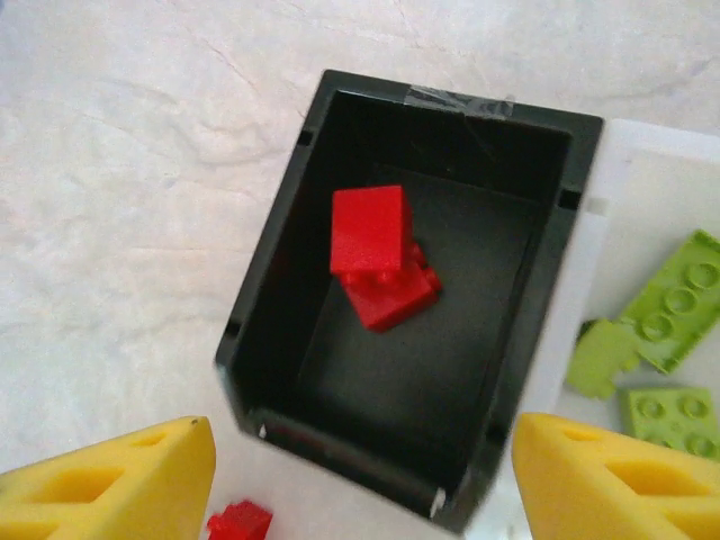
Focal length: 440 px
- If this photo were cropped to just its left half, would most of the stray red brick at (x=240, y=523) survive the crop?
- Yes
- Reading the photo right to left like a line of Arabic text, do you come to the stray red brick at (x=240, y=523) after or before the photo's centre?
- After
